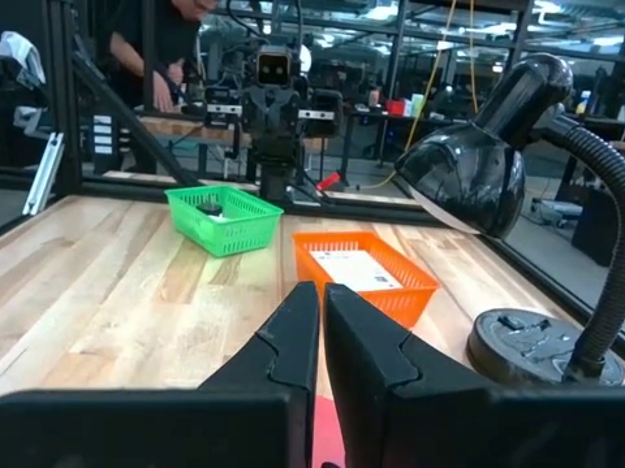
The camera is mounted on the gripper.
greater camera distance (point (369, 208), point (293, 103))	point (369, 208)
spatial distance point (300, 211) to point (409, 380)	700 mm
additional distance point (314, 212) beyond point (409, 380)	697 mm
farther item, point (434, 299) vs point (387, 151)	point (387, 151)
